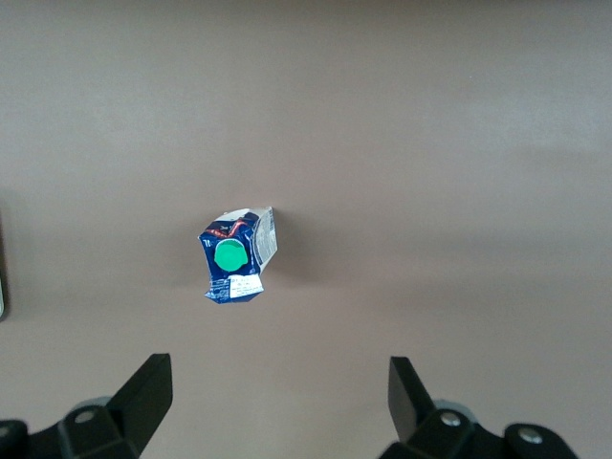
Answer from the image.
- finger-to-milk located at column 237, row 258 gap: 23 centimeters
